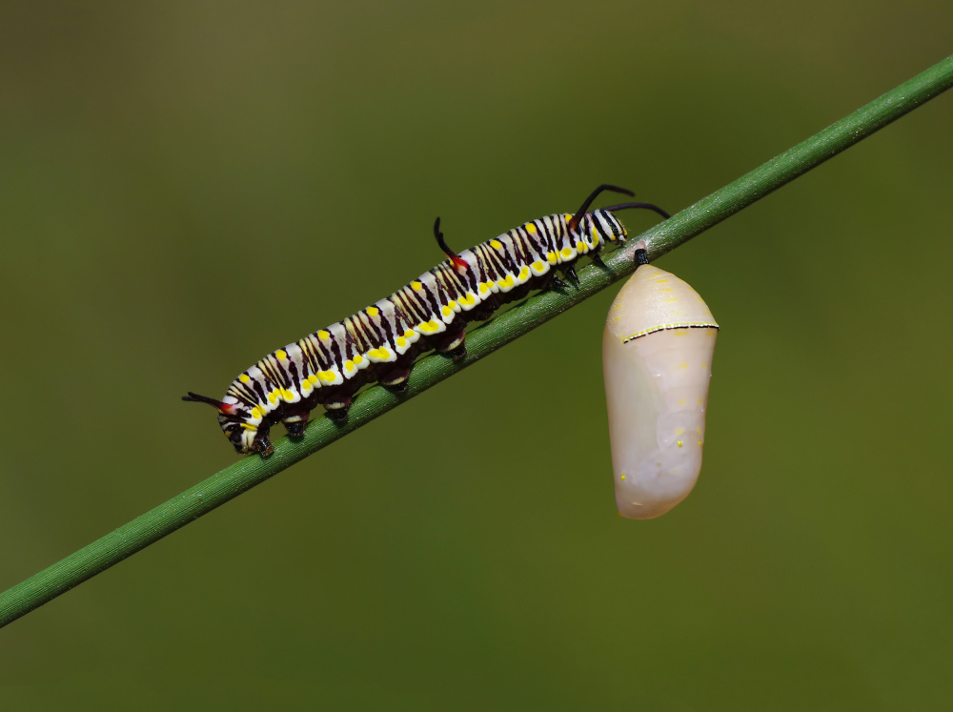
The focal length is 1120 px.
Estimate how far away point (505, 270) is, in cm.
9.9
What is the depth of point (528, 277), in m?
0.098
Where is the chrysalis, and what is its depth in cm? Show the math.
Location: (656, 388)
Edge pixels: (644, 245), (652, 518)
Size in the image = √((652 - 644)² + (518 - 245)²) = 273 px
True size ≈ 2.1 cm
Distance from the camera = focal length × true size / size in the image = 1120 × 2.1 / 273 = 8.6 cm
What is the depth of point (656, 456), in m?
0.086
